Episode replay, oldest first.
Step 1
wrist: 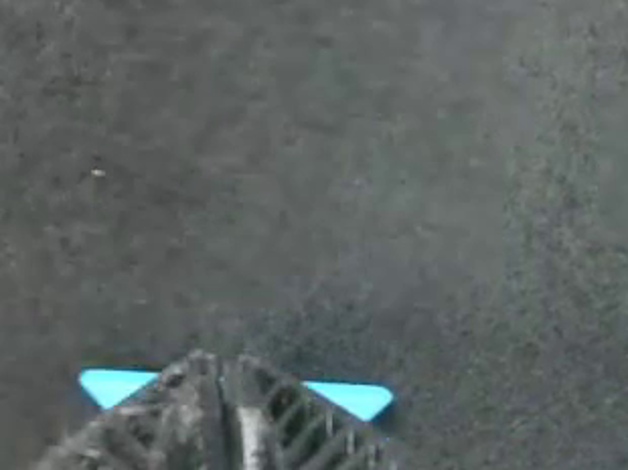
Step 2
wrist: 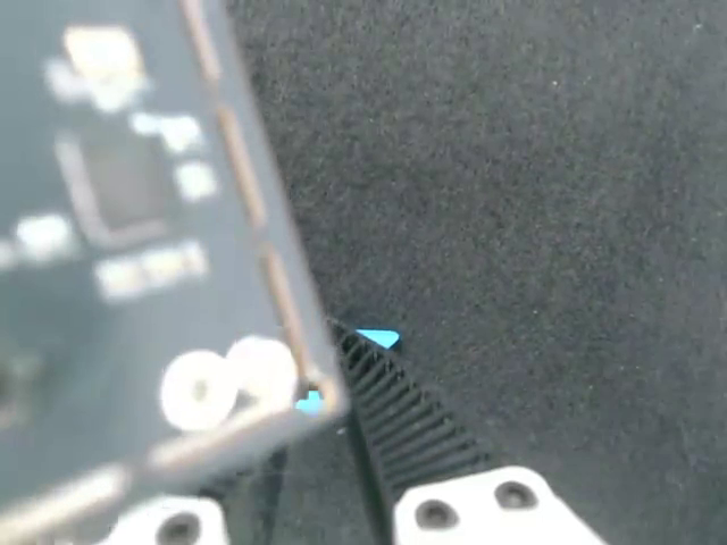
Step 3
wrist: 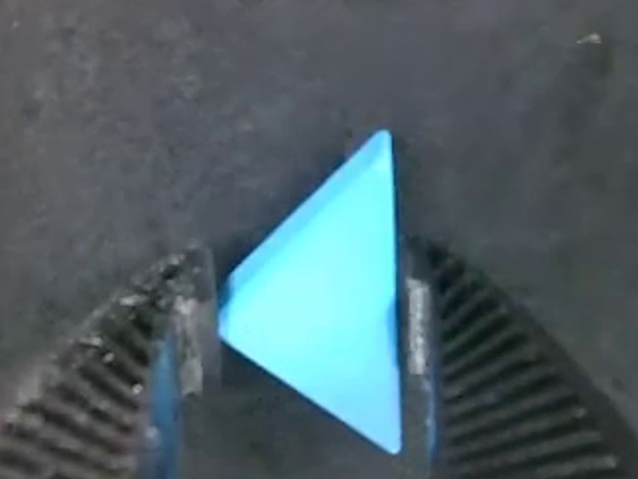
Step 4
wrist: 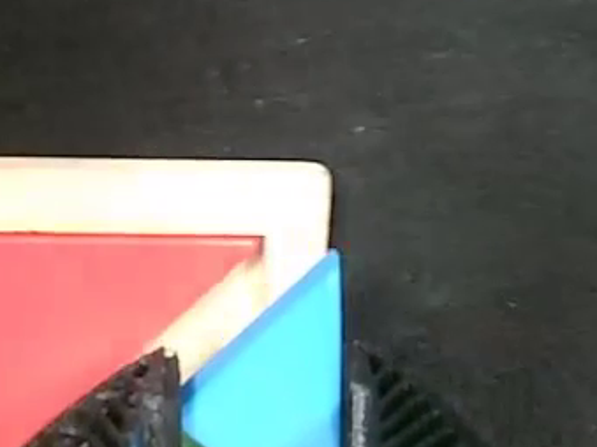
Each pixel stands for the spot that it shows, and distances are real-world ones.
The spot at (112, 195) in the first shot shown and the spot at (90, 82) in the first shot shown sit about eighteen millimetres from each other.
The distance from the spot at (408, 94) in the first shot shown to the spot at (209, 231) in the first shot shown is forty millimetres.
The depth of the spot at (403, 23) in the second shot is one hundred fifty-one millimetres.
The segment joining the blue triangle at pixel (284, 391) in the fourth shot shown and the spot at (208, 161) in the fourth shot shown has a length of forty-one millimetres.
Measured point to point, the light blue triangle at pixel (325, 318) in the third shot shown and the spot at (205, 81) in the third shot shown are thirty-seven millimetres apart.
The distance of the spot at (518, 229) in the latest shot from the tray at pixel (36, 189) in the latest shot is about eighty-eight millimetres.
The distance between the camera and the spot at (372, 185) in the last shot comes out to one hundred forty-five millimetres.
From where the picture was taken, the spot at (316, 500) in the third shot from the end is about one hundred fifty millimetres away.
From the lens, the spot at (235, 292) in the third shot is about one hundred twenty-seven millimetres away.
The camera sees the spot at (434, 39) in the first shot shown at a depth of one hundred fifty-three millimetres.
